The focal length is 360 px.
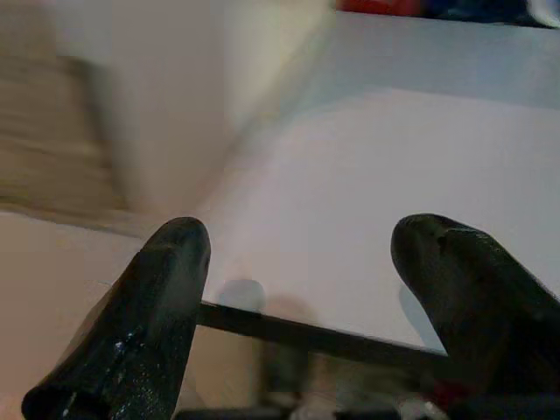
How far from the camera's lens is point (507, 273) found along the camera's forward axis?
6.5cm

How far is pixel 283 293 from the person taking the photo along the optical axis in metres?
0.144

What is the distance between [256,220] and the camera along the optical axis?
18.0 cm

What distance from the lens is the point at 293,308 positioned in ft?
0.464

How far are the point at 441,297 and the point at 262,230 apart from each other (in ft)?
0.343

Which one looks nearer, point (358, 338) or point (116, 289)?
point (116, 289)

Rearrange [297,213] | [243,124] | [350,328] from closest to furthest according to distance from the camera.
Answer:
[350,328], [297,213], [243,124]

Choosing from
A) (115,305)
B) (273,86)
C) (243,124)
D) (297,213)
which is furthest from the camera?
(273,86)

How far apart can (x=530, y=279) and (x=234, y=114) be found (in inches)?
8.22

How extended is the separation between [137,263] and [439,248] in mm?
65

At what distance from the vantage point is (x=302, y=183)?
20.8cm

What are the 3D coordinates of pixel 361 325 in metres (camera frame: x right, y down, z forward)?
(0.032, 0.046, 0.134)

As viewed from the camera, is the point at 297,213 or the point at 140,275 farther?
the point at 297,213

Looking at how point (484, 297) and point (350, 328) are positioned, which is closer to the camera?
point (484, 297)

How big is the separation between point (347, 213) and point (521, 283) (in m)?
0.125

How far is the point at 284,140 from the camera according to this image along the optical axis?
0.827ft

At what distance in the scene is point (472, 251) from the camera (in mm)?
71

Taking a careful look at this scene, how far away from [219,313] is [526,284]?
4.69 inches

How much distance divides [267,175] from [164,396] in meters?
0.157

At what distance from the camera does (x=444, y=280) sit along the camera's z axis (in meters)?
0.078

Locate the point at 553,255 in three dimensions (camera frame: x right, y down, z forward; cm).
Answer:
(12.7, 2.3, 16.2)

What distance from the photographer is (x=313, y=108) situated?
0.300 meters

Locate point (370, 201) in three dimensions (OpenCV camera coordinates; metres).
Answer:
(0.050, -0.003, 0.195)
